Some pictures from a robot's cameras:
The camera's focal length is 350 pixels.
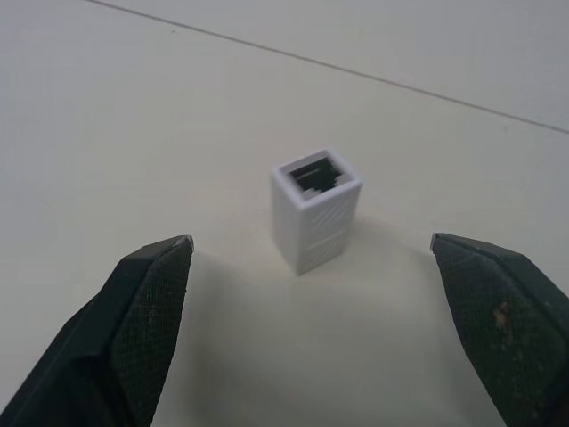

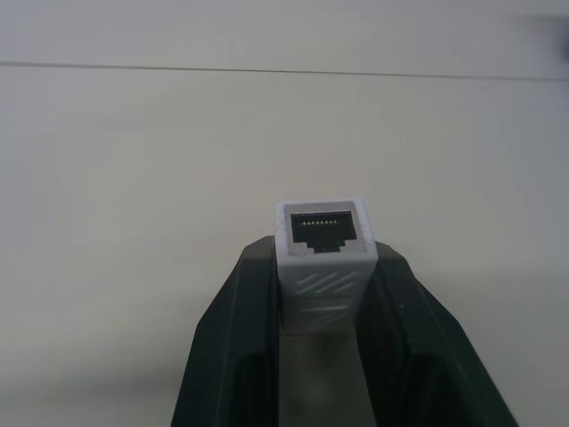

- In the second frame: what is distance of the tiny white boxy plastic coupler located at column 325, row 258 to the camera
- 7 cm.
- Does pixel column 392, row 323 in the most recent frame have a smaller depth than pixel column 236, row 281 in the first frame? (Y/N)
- Y.
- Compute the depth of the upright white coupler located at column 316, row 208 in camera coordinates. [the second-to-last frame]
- 10 cm.
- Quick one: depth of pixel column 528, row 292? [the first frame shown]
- 6 cm.
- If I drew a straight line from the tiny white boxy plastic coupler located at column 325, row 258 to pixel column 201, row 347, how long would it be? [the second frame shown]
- 3 cm.
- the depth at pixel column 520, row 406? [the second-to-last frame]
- 6 cm.
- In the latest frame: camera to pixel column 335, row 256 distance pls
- 7 cm.
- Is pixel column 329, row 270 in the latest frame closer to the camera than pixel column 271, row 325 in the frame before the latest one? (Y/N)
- Y.
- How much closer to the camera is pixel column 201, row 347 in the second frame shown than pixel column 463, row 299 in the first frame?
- 2 cm.
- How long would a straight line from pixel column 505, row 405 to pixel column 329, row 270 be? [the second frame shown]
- 4 cm.
